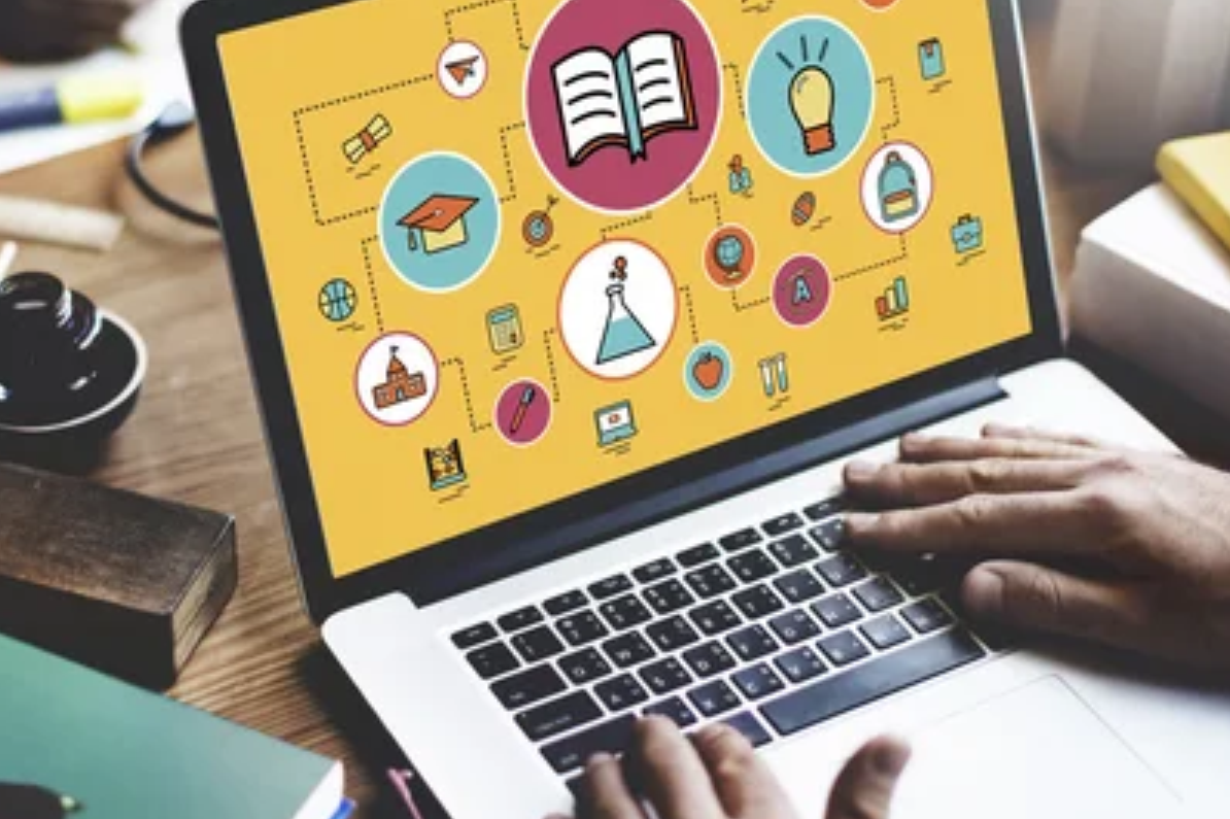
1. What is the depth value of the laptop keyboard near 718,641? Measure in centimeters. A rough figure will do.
102 centimeters
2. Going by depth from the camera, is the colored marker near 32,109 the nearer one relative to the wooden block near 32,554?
no
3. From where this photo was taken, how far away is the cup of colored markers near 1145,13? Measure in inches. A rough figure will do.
50 inches
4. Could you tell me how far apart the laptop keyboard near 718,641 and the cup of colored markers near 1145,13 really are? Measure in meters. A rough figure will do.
0.46 meters
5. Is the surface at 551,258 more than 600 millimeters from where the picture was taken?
yes
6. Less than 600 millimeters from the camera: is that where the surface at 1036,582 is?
no
